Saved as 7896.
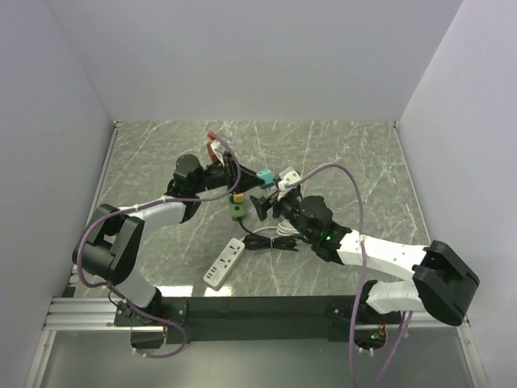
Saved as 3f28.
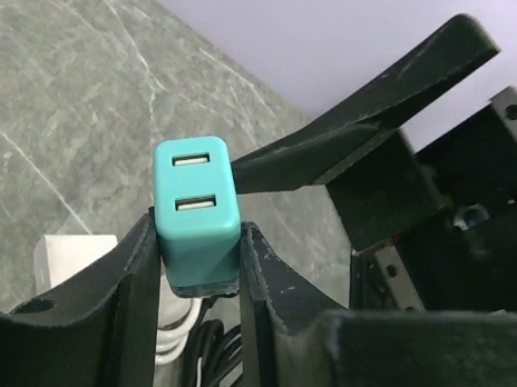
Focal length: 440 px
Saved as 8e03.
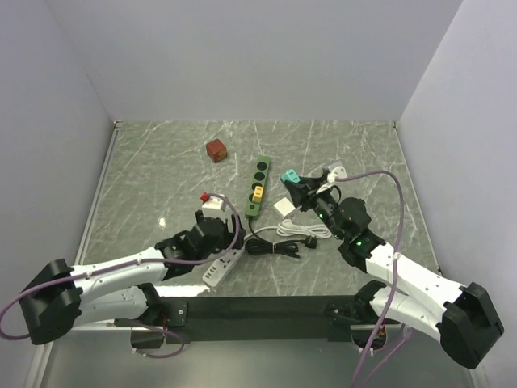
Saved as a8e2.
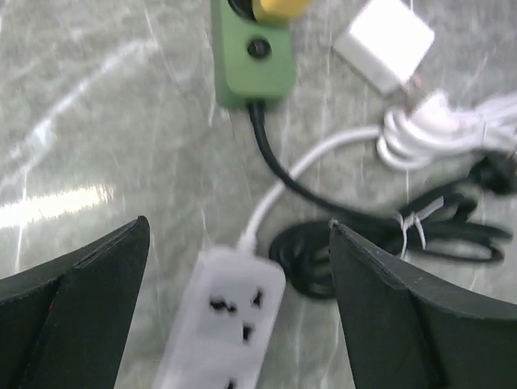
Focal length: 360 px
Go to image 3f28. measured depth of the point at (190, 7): 669 mm.
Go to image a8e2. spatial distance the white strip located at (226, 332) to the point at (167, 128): 128 mm.
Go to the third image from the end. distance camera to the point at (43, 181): 358 mm.
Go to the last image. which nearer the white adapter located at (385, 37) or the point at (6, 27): The point at (6, 27).
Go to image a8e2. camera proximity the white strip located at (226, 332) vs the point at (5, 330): The point at (5, 330).
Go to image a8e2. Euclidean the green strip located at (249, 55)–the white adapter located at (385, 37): 104 mm.
